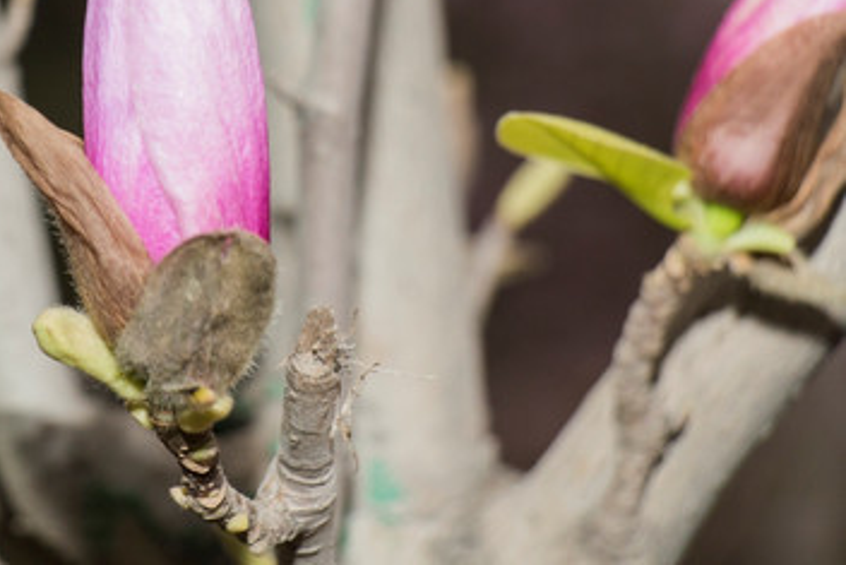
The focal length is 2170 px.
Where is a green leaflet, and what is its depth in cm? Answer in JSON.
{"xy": [638, 181], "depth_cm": 28.7}
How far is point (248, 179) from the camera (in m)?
0.260
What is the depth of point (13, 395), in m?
0.400
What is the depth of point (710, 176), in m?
0.283
